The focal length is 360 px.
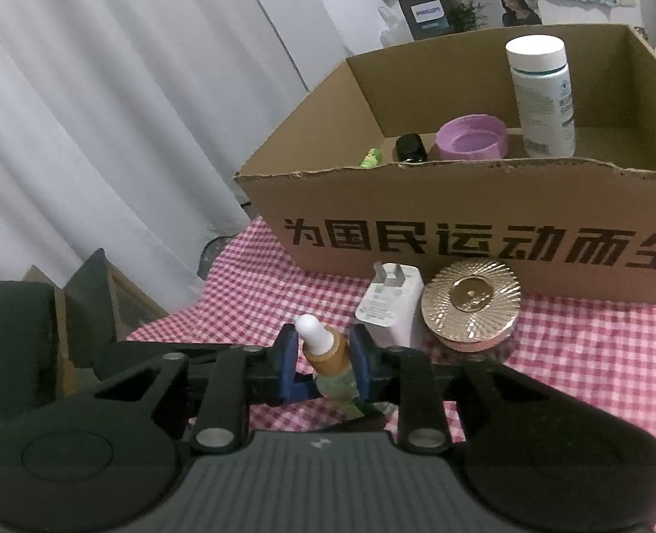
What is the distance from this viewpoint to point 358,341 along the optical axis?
115 mm

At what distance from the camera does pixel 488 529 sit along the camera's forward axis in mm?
36

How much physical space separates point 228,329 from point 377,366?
0.813ft

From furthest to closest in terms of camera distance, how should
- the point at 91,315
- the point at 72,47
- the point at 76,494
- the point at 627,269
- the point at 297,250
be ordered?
the point at 72,47 → the point at 91,315 → the point at 297,250 → the point at 627,269 → the point at 76,494

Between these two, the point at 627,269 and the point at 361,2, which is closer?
the point at 627,269

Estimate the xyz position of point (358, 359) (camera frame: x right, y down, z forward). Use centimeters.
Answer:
(0.9, 2.8, 10.7)

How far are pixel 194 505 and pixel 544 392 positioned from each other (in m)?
0.07

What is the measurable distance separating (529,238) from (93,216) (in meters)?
1.16

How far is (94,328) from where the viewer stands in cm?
64.5

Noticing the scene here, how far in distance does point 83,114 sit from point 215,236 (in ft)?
2.40

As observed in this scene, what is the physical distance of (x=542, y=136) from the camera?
0.862ft

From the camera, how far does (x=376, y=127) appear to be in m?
0.42

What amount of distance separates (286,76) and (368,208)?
1.53 metres

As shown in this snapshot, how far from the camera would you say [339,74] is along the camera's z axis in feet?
1.16

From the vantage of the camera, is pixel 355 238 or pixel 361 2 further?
pixel 361 2

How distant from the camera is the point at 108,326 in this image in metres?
0.63

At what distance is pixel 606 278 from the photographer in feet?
0.55

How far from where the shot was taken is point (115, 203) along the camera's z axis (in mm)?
989

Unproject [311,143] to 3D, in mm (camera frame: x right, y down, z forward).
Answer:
(-15, -115, 326)

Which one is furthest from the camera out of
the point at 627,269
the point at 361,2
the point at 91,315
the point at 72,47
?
the point at 361,2

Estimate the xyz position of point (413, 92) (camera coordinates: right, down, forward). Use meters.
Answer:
(0.096, -0.193, 0.363)

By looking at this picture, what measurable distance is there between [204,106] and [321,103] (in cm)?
109.7

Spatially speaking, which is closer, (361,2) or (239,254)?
(239,254)
